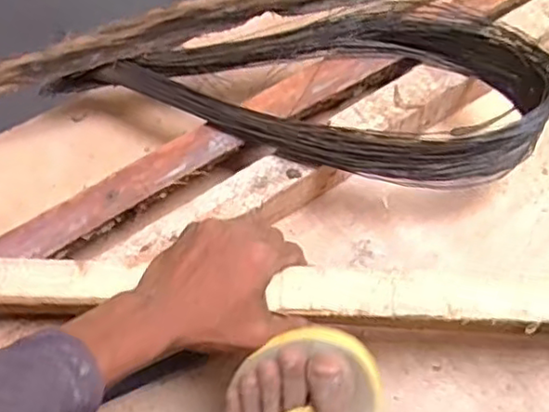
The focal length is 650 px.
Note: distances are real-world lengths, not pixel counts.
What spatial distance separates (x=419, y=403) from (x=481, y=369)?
0.059m

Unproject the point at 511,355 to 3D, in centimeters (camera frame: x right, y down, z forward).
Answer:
(19.4, 12.3, 53.1)

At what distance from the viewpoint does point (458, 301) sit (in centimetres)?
43.8

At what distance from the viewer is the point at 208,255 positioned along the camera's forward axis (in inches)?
16.30

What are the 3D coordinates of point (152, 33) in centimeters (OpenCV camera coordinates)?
(-10.6, -15.0, 56.8)

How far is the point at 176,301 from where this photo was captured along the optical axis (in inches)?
15.63

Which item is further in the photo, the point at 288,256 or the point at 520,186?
the point at 520,186

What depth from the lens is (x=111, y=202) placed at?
52.6cm

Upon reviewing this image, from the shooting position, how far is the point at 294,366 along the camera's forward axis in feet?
1.241

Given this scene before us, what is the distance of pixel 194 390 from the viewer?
1.684 feet

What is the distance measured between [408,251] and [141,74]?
0.282 m

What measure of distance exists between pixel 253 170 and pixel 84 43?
0.180 metres

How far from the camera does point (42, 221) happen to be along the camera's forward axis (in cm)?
52.0

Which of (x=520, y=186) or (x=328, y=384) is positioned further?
(x=520, y=186)

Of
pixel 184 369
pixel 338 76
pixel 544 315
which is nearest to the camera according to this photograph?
pixel 544 315

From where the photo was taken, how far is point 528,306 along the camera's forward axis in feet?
1.430

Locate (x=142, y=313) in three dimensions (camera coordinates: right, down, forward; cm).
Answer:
(-7.9, 6.4, 38.5)

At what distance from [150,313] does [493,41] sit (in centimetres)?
37.0

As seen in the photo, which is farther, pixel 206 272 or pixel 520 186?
pixel 520 186

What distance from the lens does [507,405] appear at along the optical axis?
0.513 m

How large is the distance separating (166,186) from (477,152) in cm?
25.0

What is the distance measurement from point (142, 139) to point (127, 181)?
9.5 cm

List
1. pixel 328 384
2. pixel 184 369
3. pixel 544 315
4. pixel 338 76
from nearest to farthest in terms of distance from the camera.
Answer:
pixel 328 384
pixel 544 315
pixel 184 369
pixel 338 76
